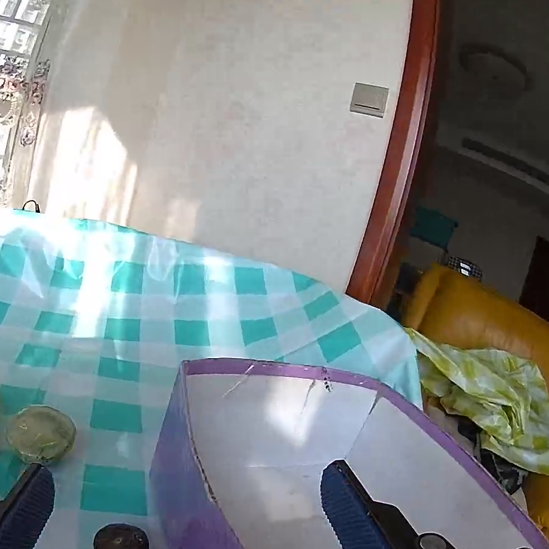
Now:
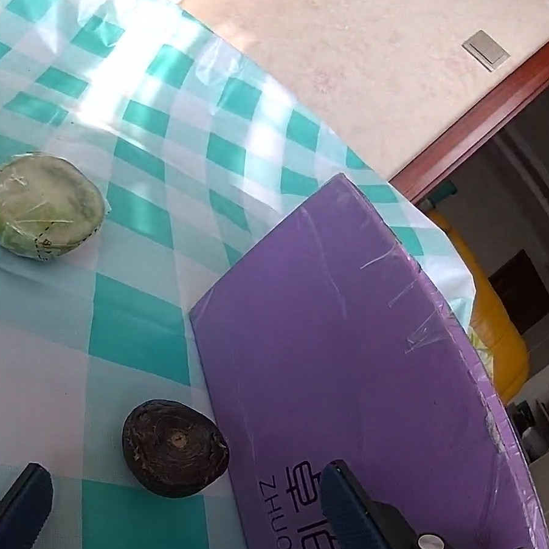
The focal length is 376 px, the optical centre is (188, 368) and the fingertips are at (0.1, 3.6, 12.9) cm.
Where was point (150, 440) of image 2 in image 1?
[103, 542]
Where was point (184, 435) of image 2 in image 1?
[121, 537]
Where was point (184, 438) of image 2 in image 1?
[121, 539]
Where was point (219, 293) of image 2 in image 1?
[158, 452]
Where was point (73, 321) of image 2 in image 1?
[71, 493]
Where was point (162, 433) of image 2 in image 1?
[110, 538]
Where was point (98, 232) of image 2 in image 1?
[75, 442]
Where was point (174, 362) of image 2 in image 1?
[136, 504]
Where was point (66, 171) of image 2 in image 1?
[48, 412]
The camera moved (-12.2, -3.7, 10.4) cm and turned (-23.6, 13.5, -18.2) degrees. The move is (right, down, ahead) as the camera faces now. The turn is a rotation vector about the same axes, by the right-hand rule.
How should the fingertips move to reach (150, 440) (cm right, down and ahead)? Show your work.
Same point in image 1: (103, 542)
Lens distortion: too large to triangulate
Depth ≈ 13.3 cm
Right of the camera = (x - centre x) × depth / focal length = (150 - 188) × 13.3 / 376 = -1.3 cm
Down from the camera = (y - centre y) × depth / focal length = (440 - 368) × 13.3 / 376 = 2.5 cm
From the fingertips = (right, down, depth) - fingertips = (-1.3, 2.5, 13.3) - (0.1, 3.6, 12.9) = (-1.4, -1.1, 0.4) cm
Between the fingers? maybe
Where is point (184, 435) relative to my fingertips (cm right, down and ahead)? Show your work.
Same point in image 1: (121, 537)
Lens distortion: too large to triangulate
Depth ≈ 14.0 cm
Right of the camera = (x - centre x) × depth / focal length = (184 - 188) × 14.0 / 376 = -0.1 cm
Down from the camera = (y - centre y) × depth / focal length = (435 - 368) × 14.0 / 376 = 2.5 cm
From the fingertips = (right, down, depth) - fingertips = (-0.1, 2.5, 14.0) - (0.1, 3.6, 12.9) = (-0.2, -1.1, 1.1) cm
Between the fingers? maybe
